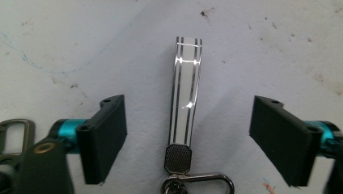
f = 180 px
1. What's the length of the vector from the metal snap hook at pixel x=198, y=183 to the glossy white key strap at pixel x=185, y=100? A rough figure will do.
2 inches
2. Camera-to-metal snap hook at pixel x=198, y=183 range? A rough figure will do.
4 inches
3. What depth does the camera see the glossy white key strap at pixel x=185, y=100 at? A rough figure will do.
5 inches
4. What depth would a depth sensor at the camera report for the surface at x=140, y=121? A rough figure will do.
5 inches
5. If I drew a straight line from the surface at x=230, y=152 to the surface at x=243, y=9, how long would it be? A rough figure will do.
5 inches
